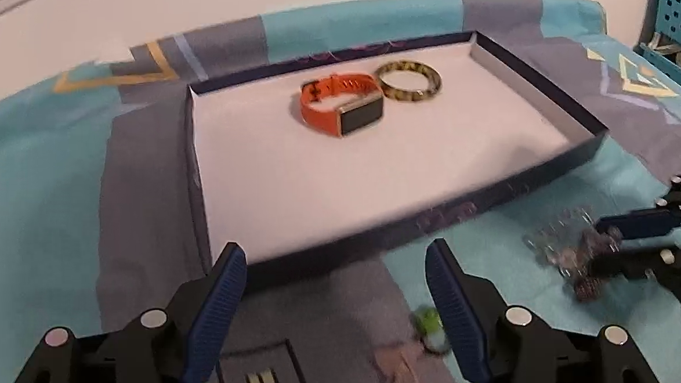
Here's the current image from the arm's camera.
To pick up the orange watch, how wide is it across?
6.3 centimeters.
